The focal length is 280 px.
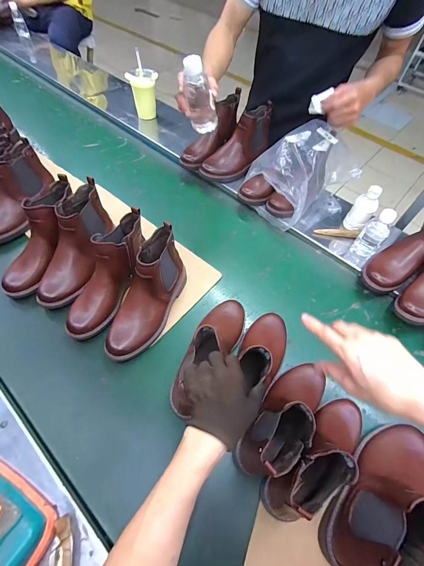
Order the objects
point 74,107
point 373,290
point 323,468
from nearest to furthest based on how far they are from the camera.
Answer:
point 323,468 → point 373,290 → point 74,107

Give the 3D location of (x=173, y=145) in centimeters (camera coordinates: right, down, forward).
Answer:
(-14.3, -51.7, 104.2)

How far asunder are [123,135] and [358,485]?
1.246 meters

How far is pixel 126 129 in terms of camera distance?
109.4 centimetres

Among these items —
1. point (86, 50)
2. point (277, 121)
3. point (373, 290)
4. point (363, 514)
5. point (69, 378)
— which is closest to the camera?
point (363, 514)

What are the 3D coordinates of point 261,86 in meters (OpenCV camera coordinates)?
(0.159, -0.626, 0.884)

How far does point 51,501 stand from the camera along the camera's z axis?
44.0 cm

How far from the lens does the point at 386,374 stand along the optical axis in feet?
0.941

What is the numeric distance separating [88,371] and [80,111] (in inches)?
43.23

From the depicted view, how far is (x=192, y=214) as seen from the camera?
891mm

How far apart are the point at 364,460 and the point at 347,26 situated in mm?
949

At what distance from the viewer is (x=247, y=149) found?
89.1 cm

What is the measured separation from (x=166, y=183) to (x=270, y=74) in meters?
0.447

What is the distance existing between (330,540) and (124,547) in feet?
1.064

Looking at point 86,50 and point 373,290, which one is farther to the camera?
point 86,50

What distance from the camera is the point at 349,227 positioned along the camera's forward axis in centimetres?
81.1

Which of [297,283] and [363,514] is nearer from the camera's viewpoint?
[363,514]

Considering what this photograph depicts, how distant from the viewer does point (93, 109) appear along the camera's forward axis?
1158 millimetres

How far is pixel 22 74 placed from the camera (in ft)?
4.462

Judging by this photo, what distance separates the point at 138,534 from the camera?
283 millimetres

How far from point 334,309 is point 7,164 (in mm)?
906

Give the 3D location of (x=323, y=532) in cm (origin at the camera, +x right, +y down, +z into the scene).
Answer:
(17.8, 39.9, 44.5)

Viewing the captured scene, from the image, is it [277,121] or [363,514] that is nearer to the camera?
[363,514]
